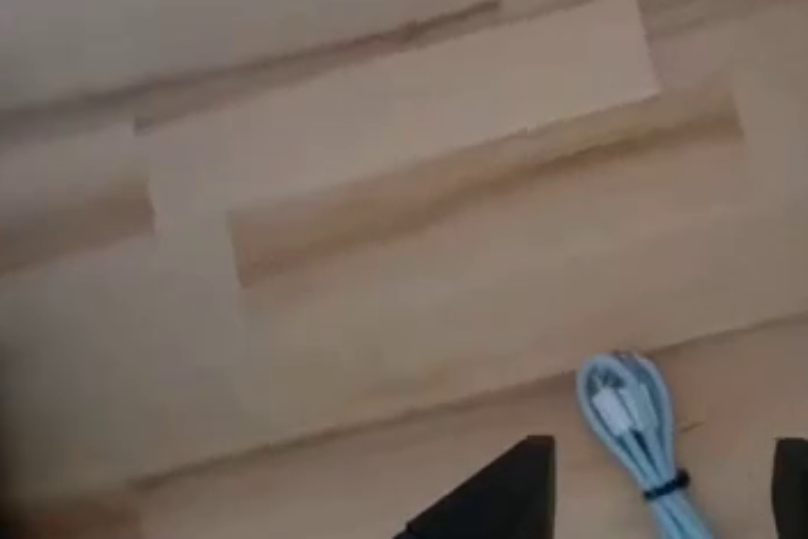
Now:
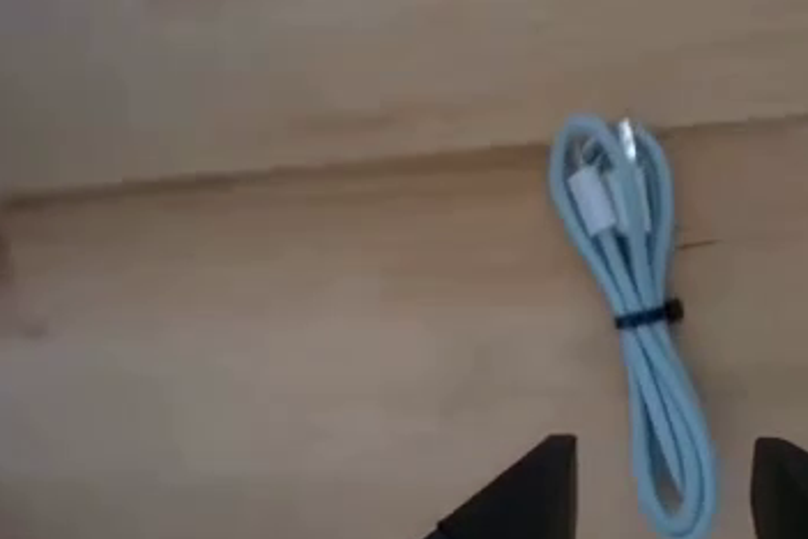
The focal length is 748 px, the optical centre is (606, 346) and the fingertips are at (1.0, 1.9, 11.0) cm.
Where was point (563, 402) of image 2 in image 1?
out of view
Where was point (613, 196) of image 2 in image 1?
[628, 406]
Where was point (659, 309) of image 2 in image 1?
[674, 480]
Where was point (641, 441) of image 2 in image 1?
out of view
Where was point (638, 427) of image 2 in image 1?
out of view
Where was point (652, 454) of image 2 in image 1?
out of view
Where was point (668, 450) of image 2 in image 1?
out of view
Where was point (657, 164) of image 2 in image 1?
[654, 378]
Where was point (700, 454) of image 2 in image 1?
out of view
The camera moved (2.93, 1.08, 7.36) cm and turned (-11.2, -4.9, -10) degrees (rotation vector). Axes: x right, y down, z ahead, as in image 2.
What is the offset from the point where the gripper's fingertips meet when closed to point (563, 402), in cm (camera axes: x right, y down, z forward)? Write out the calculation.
In image 1: out of view, so can't triangulate
Depth ~ 21.3 cm
Right of the camera = (x - centre x) * depth / focal length = (563 - 606) * 21.3 / 748 = -1.2 cm
Down from the camera = (y - centre y) * depth / focal length = (402 - 346) * 21.3 / 748 = 1.6 cm
Offset = (right, down, depth) - fingertips = (-1.2, 1.6, 21.3) - (1.0, 1.9, 11.0) = (-2.2, -0.3, 10.3) cm
Between the fingers? no
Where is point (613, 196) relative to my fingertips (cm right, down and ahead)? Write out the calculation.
In image 1: (628, 406)
Lens distortion: small
Corrected for the turn = (628, 406) rotated by (11.2, 4.9, 10) degrees = (694, 268)
Parallax in x = 694 - 613 = 81 px
Pixels from centre = 694 - 606 = 88 px
Depth = (focal length * move right - pixels from centre * move ahead) / parallax = (748 * 2.93 - 88 * 7.36) / 81 = (2191.64 - 647.68) / 81 = 1543.96 / 81 = 19.1 cm
Right of the camera = (x - centre x) * depth / focal length = (613 - 606) * 19.1 / 748 = 0.2 cm
Down from the camera = (y - centre y) * depth / focal length = (196 - 346) * 19.1 / 748 = -3.8 cm
Offset = (right, down, depth) - fingertips = (0.2, -3.8, 19.1) - (1.0, 1.9, 11.0) = (-0.8, -5.7, 8.1) cm
Between the fingers? no
